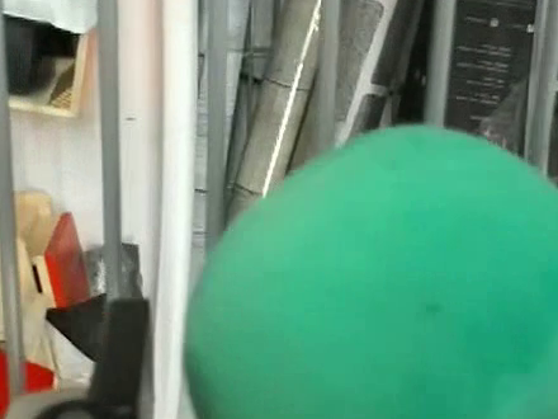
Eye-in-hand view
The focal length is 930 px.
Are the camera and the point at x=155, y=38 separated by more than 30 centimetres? yes
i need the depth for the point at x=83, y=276 59.6 centimetres
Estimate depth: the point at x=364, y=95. 71.3 centimetres
